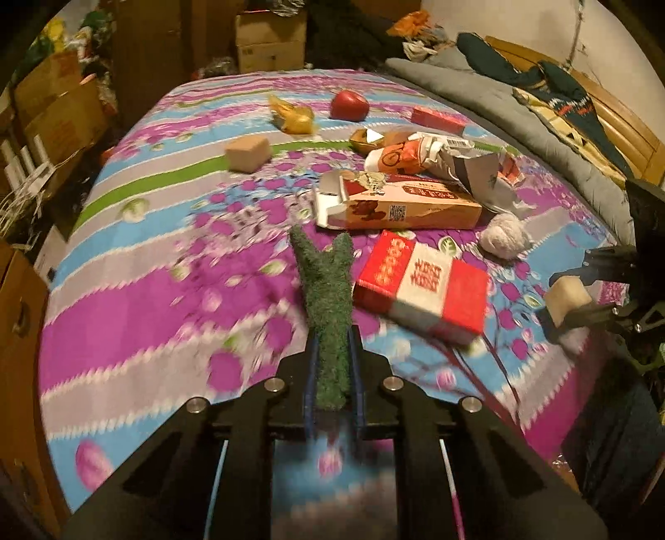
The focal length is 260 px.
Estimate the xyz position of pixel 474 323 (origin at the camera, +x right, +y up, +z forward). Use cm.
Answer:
(8.5, -3.0, 13.8)

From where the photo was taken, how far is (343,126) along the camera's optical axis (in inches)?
15.58

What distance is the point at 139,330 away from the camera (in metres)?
0.136

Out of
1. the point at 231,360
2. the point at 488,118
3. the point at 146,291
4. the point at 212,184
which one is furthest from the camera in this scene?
the point at 488,118

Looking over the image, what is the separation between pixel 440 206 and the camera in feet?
0.693

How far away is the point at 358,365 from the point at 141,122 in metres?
0.720

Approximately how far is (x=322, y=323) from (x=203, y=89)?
3.067 feet

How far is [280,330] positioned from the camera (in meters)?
0.150

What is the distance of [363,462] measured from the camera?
0.345 feet

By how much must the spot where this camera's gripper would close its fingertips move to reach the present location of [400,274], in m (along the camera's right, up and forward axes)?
(0.040, 0.035, 0.024)

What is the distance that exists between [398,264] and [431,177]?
6.29 inches

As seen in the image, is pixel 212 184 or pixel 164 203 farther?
pixel 212 184

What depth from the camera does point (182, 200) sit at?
0.228 m

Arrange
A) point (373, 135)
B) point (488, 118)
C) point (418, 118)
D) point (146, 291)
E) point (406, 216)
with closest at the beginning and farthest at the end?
point (146, 291), point (406, 216), point (373, 135), point (418, 118), point (488, 118)

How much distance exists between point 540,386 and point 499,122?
97.8 cm

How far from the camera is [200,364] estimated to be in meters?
0.130

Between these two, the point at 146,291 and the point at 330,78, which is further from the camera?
the point at 330,78

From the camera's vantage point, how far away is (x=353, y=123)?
1.368ft

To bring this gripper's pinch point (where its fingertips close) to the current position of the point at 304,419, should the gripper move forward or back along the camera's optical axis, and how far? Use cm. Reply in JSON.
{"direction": "back", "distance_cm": 6.6}

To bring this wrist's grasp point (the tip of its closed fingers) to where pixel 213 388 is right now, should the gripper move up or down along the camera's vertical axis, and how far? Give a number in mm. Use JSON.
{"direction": "down", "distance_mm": 30}

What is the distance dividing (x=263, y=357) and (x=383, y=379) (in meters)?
0.084

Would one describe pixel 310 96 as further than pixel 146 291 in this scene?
Yes

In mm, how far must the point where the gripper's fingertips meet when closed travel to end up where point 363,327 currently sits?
32

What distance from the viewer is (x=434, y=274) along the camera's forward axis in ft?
0.515

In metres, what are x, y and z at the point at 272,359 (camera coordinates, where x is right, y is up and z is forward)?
(-0.036, -0.049, 0.139)

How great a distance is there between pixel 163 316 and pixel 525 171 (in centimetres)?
70.4

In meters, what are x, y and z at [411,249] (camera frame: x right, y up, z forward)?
(0.052, 0.018, 0.168)
